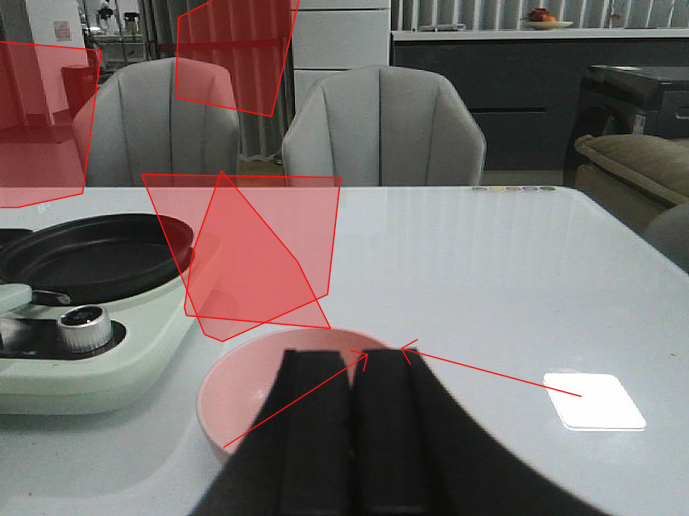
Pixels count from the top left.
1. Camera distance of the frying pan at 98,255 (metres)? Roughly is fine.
0.53 meters.
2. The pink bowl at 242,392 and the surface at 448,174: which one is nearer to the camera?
The pink bowl at 242,392.
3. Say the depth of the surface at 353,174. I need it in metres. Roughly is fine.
1.35 meters.
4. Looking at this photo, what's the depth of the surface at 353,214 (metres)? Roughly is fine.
0.79 meters.
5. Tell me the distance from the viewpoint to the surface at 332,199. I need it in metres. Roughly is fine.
0.86 meters.
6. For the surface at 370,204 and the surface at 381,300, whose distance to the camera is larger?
The surface at 370,204.
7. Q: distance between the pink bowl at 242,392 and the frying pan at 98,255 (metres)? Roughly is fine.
0.26 meters.
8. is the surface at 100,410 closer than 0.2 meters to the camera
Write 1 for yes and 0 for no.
0
